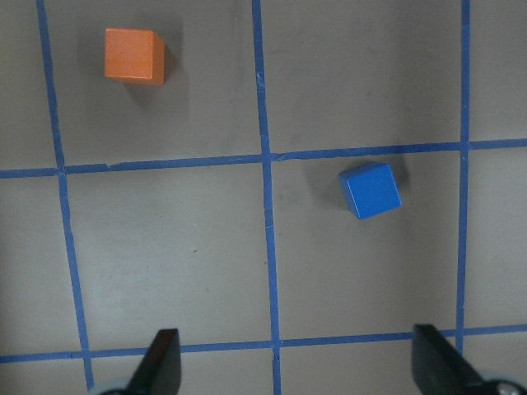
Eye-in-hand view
side-to-side offset of the blue block from fingertips
98 mm to the right
The blue block — how far ahead of the fingertips along the approach axis?
around 256 mm
Please tell me how far I should go up or down in the tool frame to center on the blue block.
43 mm up
